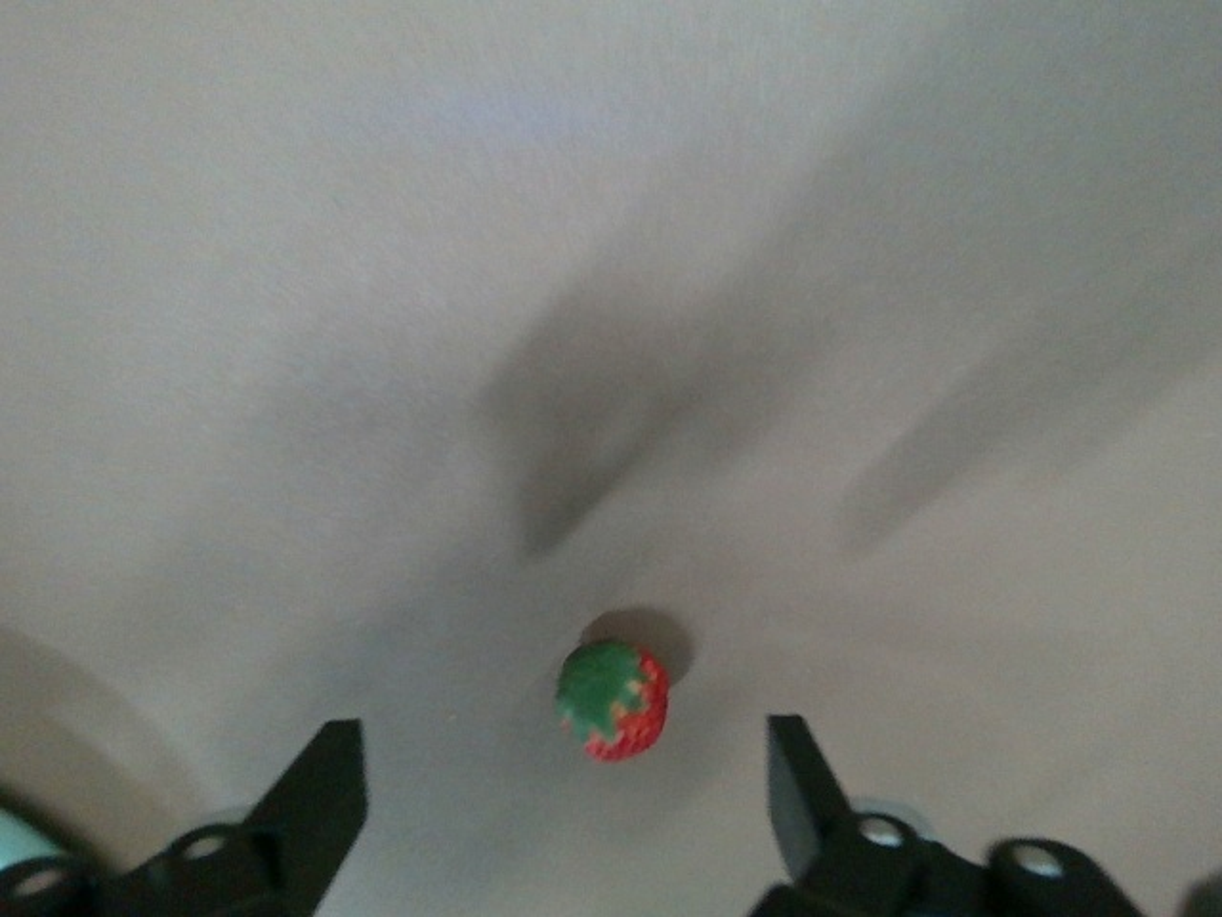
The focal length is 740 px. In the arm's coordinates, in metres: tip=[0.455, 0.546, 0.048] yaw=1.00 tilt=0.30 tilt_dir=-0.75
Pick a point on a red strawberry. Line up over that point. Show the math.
Red strawberry: pixel (613, 686)
Going straight down, the gripper lands at: (583, 612)
Gap right in the image ~ 0.009 m
Gap up in the image ~ -0.014 m
Image right, in the arm's axes = (cos(yaw), sin(yaw)) = (cos(1.00), sin(1.00)) = (0.540, 0.841)
Image up, in the arm's axes = (-sin(yaw), cos(yaw)) = (-0.841, 0.540)
Move = gap right * image right + gap up * image up = 0.009 * (0.540, 0.841) + (-0.014) * (-0.841, 0.540) = (0.017, 0.000) m
Goal = tip + move = (0.455, 0.546) + (0.017, 0.000) = (0.472, 0.546) m
Length of the move = sqrt(0.017**2 + 0.000**2) = 0.017 m
Lined up already (within 0.02 m)? 0.017 < 0.02, so yes
